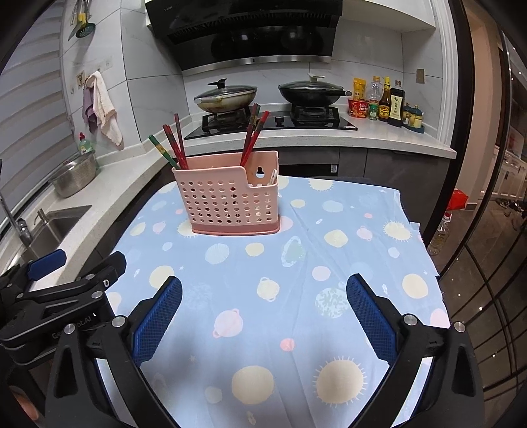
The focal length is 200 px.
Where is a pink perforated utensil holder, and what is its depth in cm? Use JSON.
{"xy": [220, 201], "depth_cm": 35.6}
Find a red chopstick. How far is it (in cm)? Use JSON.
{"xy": [266, 113], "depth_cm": 29.9}
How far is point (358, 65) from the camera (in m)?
0.893
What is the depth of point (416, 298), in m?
0.249
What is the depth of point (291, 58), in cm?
87.5
